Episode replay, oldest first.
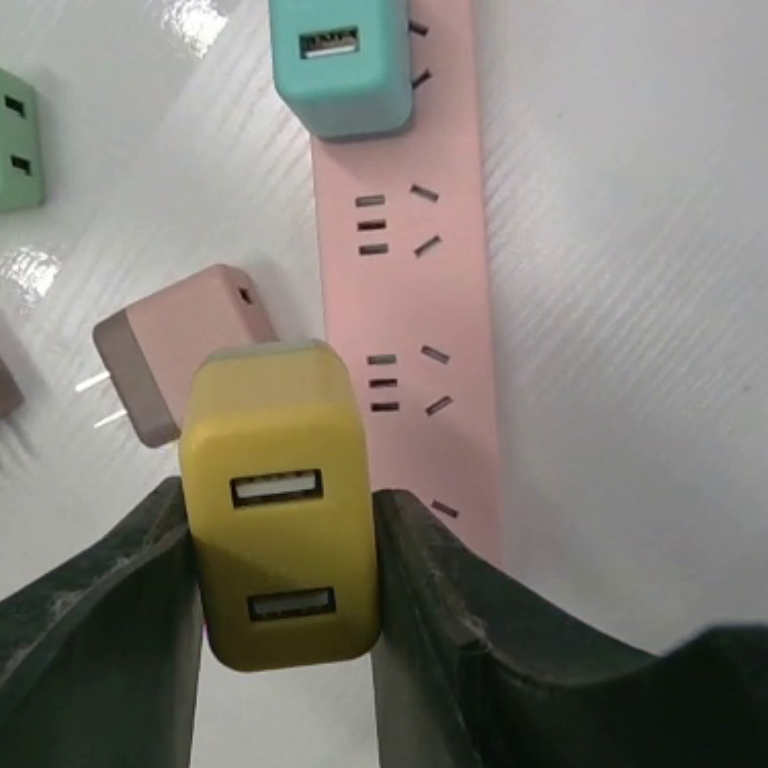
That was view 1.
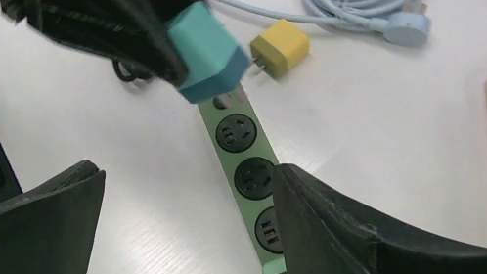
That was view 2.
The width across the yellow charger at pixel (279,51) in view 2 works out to 5.1cm.
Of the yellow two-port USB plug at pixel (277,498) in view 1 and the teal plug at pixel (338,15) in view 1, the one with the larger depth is the teal plug.
